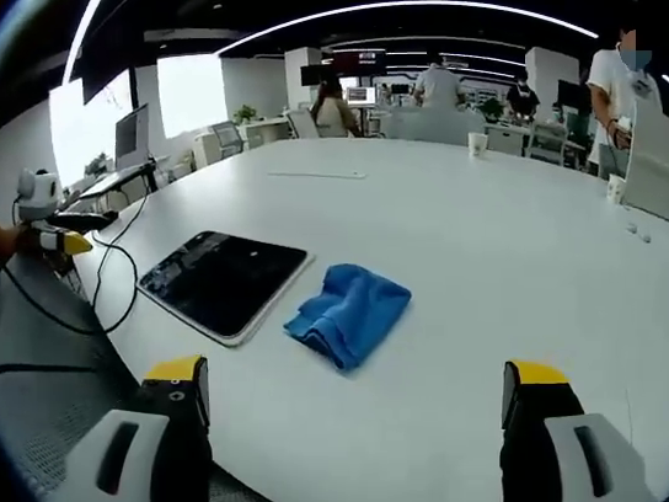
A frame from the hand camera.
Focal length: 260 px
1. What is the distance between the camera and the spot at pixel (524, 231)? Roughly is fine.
0.34m
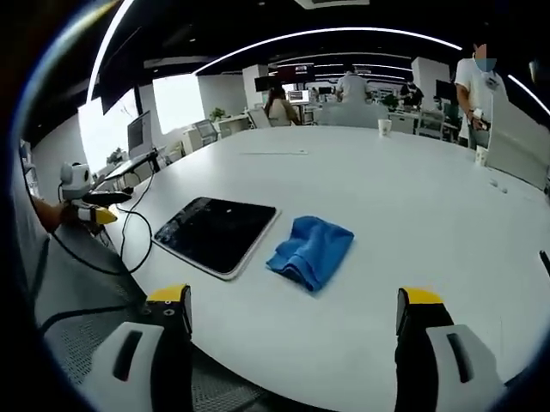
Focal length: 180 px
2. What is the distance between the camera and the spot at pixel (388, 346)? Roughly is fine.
0.11m
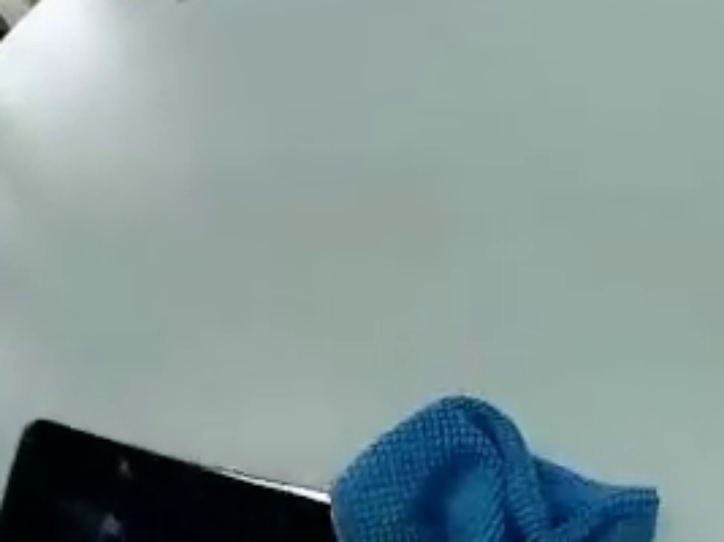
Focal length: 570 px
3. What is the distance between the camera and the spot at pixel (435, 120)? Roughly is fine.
0.22m
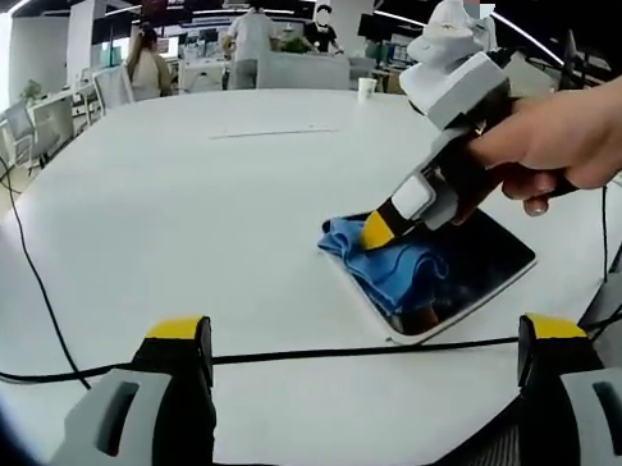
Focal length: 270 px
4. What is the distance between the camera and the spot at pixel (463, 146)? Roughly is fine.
0.15m
